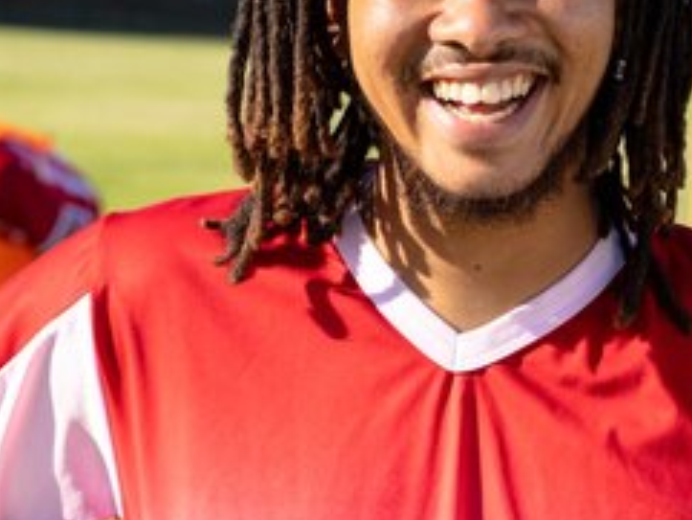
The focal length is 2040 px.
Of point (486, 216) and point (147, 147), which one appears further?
point (147, 147)

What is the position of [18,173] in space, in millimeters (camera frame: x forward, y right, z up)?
(7121, -1130, 297)

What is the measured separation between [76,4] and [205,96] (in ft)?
71.4

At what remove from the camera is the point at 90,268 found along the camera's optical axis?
1978mm

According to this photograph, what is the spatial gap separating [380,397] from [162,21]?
47850mm

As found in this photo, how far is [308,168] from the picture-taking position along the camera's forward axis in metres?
2.05

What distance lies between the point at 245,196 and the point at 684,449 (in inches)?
20.4

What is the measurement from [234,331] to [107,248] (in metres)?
0.16

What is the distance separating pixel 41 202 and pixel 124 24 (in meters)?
41.7

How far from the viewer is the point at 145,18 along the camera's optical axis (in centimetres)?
4900

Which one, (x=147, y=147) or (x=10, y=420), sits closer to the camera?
(x=10, y=420)

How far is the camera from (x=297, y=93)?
81.1 inches

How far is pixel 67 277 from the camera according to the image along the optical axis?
6.50 ft

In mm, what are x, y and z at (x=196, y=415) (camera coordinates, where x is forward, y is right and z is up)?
(1907, -139, -145)

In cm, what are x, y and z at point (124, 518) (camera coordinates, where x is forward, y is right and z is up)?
(198, -21, -25)

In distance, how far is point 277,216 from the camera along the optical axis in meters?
2.00

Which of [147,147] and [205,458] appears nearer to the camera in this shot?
[205,458]

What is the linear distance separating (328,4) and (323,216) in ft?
0.73

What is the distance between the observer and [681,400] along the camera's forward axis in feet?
6.12

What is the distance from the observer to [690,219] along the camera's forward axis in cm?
1718

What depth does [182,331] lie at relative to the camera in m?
1.93
